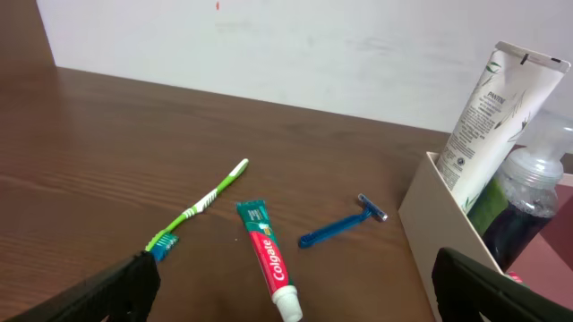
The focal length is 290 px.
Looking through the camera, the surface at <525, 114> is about 23.5 cm away.
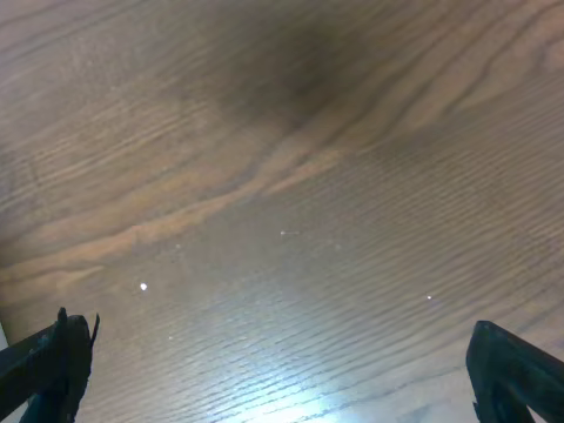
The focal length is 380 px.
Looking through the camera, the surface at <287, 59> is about 29.4 cm away.
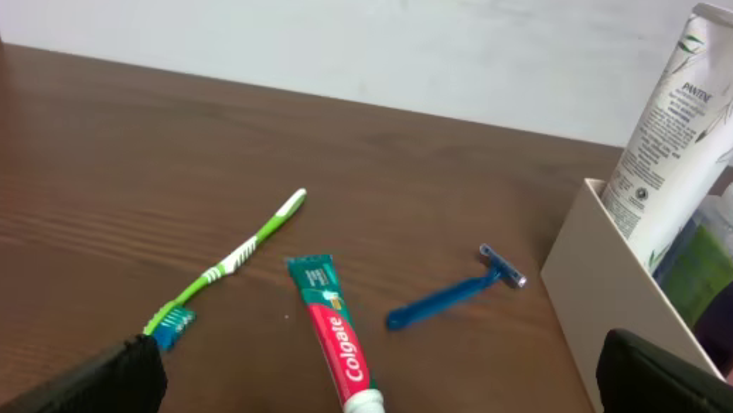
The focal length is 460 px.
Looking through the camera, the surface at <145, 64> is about 61.1 cm away.
